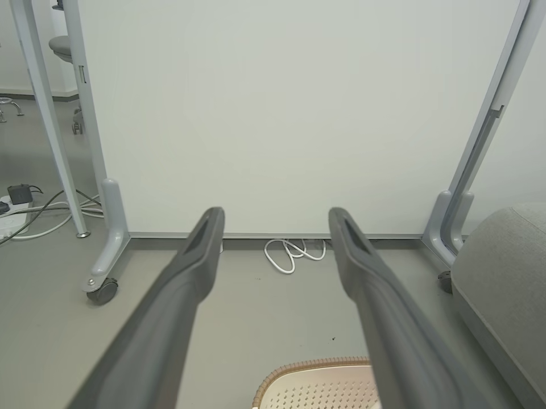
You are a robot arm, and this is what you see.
Checking: how far is the power strip at pixel (7, 218) from my camera right now?
A: 47.3 centimeters
B: 88.9 centimeters
B
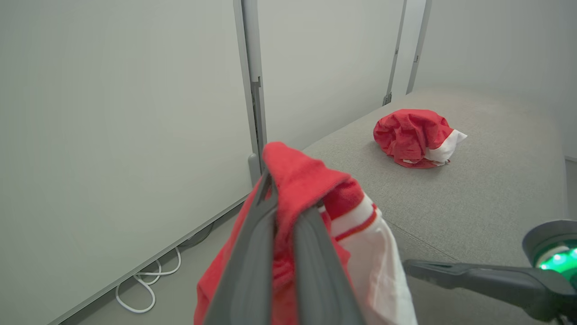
Checking: how far is the clothing at pixel (306, 180) from my camera right now?
A: 8.3 centimeters
B: 4.1 centimeters
C: 5.9 centimeters
D: 2.9 centimeters
A
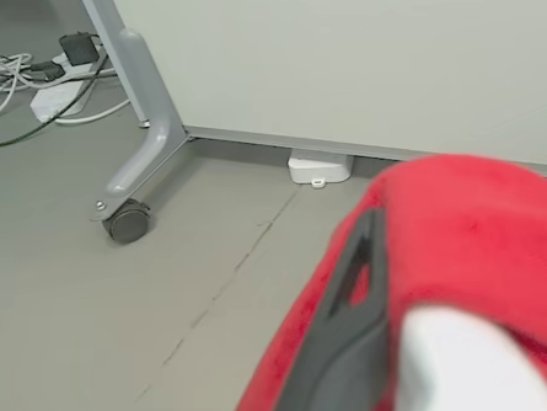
Checking: how far is the spot at pixel (96, 398) from my camera right now?
A: 72.8 centimeters
B: 44.0 centimeters
C: 26.6 centimeters
D: 16.1 centimeters
A
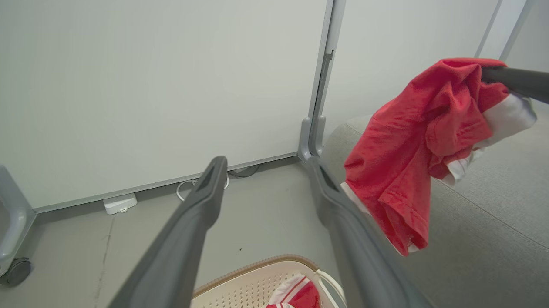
Checking: how far is the spot at pixel (479, 117) from my camera right now?
A: 8.7 centimeters
B: 4.5 centimeters
C: 17.0 centimeters
D: 2.3 centimeters
C
